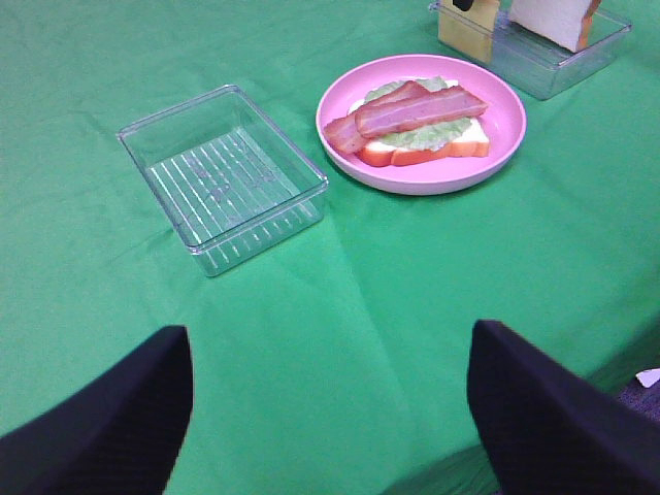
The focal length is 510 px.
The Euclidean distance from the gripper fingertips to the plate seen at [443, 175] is 40.3 cm.
